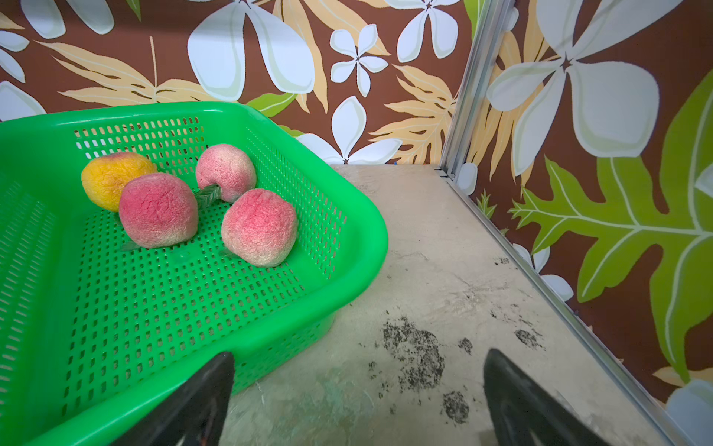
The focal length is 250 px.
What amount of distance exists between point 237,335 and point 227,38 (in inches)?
16.74

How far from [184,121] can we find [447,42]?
0.432 metres

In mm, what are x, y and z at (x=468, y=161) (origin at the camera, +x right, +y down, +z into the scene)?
(233, -115, 513)

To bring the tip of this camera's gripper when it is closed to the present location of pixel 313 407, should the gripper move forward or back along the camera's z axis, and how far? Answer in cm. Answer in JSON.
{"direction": "forward", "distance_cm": 7.8}

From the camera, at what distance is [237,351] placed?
0.338 ft

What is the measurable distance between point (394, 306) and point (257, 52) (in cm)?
40.1

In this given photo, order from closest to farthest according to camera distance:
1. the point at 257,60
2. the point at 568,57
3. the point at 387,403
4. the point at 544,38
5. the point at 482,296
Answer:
1. the point at 387,403
2. the point at 482,296
3. the point at 568,57
4. the point at 544,38
5. the point at 257,60

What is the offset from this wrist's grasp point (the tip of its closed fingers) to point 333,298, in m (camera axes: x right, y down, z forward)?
(-0.011, -0.015, 0.030)

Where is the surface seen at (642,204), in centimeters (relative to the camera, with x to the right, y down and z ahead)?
(27.2, -1.6, 23.5)

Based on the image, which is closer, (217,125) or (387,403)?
(387,403)

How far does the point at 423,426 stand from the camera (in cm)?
17.0

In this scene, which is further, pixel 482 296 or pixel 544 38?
pixel 544 38

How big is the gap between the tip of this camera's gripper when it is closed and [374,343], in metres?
0.125

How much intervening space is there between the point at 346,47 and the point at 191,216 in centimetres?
33.3

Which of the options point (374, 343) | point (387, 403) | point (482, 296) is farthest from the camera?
point (482, 296)

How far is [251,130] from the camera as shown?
0.339 m

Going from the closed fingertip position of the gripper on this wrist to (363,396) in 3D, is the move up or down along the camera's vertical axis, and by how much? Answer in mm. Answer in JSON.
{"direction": "down", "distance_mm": 67}

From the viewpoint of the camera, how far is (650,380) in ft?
0.773

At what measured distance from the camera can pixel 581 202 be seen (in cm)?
29.2

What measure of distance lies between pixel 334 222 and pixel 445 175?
367mm

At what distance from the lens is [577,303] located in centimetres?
30.3

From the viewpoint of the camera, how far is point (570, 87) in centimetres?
30.0

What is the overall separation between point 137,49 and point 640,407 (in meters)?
0.669

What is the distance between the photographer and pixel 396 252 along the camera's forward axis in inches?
11.61

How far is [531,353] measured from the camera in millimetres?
214

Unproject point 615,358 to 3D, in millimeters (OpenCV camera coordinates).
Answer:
(276, 135, 265)

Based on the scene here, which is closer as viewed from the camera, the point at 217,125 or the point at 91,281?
the point at 91,281
